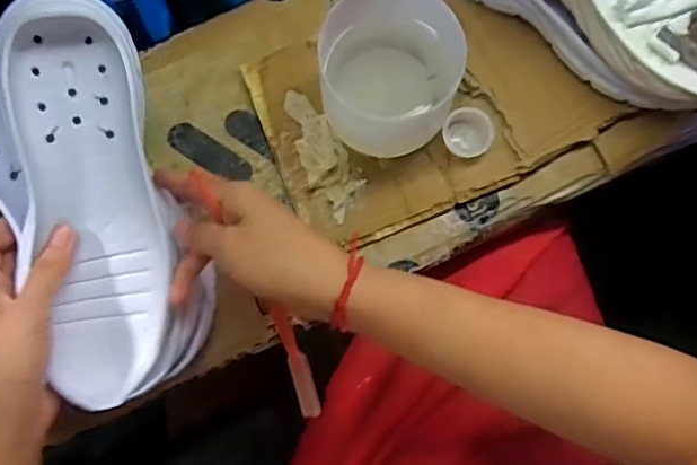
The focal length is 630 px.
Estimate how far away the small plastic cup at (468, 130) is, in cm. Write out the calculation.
Endpoints: (441, 132), (495, 132)
Actual size ≈ 3.9 cm
Size in pixels = 495 − 441 = 54 px
Depth = focal length × actual size / size in pixels = 630 × 3.9 / 54 = 45.5 cm
